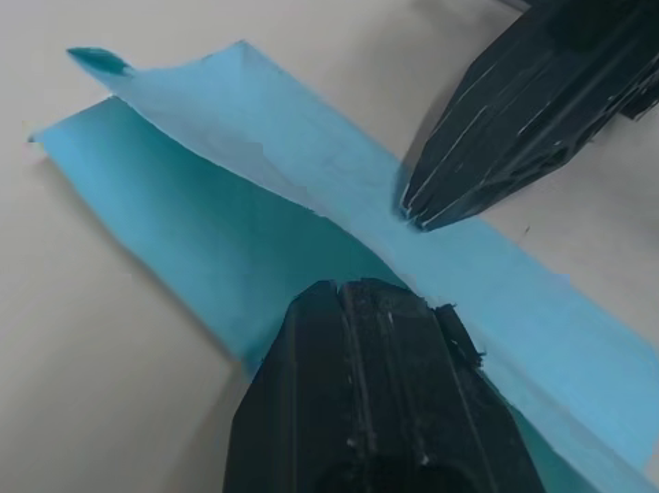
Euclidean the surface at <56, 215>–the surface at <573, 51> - 12 centimeters
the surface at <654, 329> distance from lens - 12 centimeters
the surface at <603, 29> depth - 12 centimeters
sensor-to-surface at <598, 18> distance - 12 centimeters
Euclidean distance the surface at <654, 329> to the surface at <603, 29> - 7 centimeters
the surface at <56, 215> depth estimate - 11 centimeters
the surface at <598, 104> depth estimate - 12 centimeters
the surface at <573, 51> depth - 12 centimeters
